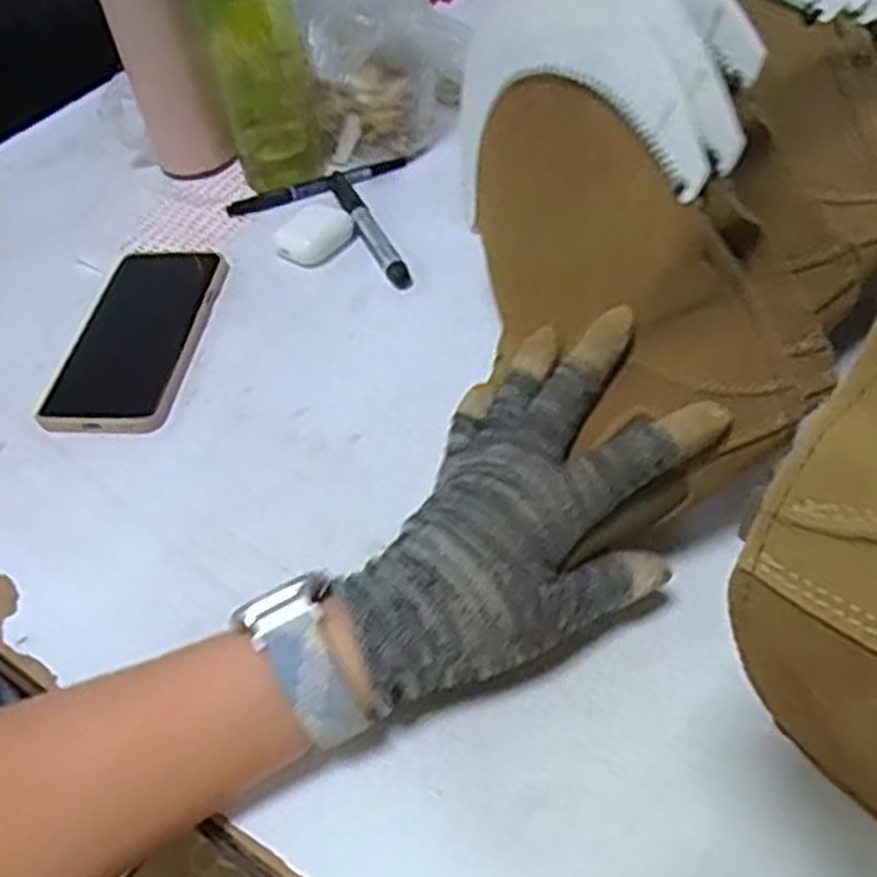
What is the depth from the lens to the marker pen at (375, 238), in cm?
62.0
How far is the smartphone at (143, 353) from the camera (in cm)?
56.5
